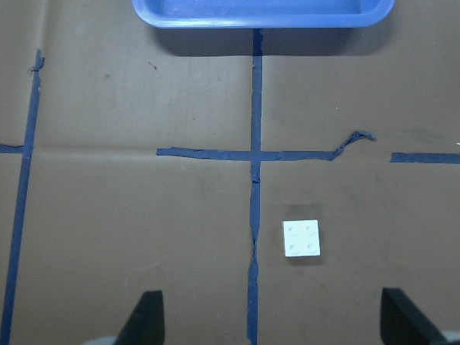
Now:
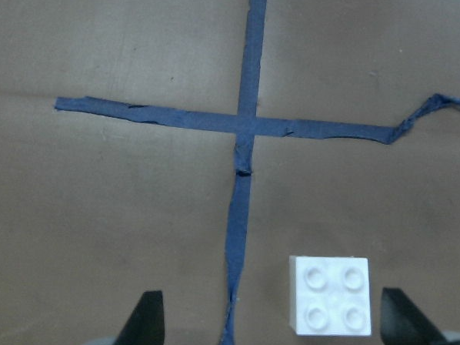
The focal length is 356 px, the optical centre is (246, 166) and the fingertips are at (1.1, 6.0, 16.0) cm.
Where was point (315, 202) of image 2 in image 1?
[293, 193]
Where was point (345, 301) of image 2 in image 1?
[307, 240]
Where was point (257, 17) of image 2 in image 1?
[257, 95]
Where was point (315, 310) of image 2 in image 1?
[293, 245]
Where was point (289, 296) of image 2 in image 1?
[282, 240]
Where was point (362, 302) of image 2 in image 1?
[315, 240]
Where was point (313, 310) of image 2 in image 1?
[292, 245]
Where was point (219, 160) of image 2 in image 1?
[243, 175]
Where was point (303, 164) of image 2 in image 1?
[286, 174]
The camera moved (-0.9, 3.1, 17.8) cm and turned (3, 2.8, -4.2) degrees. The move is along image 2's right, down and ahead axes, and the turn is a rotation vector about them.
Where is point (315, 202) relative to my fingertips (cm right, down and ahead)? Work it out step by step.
Same point in image 1: (293, 193)
Lens distortion: small
With the camera's turn undone = (293, 193) rotated by (-3, -2.8, 4.2) degrees = (273, 214)
Parallax in x = 273 - 315 = -42 px
Pixels from centre = 273 - 246 = 27 px
Depth = (focal length * move right - pixels from centre * move ahead) / parallax = (356 * (-0.9) - 27 * 17.8) / (-42) = (-320.4 - 480.6) / (-42) = -801 / (-42) = 19.1 cm
Right of the camera = (x - centre x) * depth / focal length = (315 - 246) * 19.1 / 356 = 3.7 cm
Down from the camera = (y - centre y) * depth / focal length = (202 - 166) * 19.1 / 356 = 1.9 cm
Offset = (right, down, depth) - fingertips = (3.7, 1.9, 19.1) - (1.1, 6.0, 16.0) = (2.6, -4.1, 3.1) cm
Between the fingers? no
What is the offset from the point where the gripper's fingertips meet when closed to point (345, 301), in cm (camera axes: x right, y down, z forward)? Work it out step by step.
Same point in image 1: (307, 240)
Lens distortion: small
With the camera's turn undone = (307, 240) rotated by (-3, -2.8, 4.2) degrees = (284, 263)
Parallax in x = 284 - 345 = -61 px
Pixels from centre = 284 - 246 = 38 px
Depth = (focal length * move right - pixels from centre * move ahead) / parallax = (356 * (-0.9) - 38 * 17.8) / (-61) = (-320.4 - 676.4) / (-61) = -996.8 / (-61) = 16.3 cm
Right of the camera = (x - centre x) * depth / focal length = (345 - 246) * 16.3 / 356 = 4.5 cm
Down from the camera = (y - centre y) * depth / focal length = (301 - 166) * 16.3 / 356 = 6.2 cm
Offset = (right, down, depth) - fingertips = (4.5, 6.2, 16.3) - (1.1, 6.0, 16.0) = (3.4, 0.2, 0.3) cm
Between the fingers? maybe
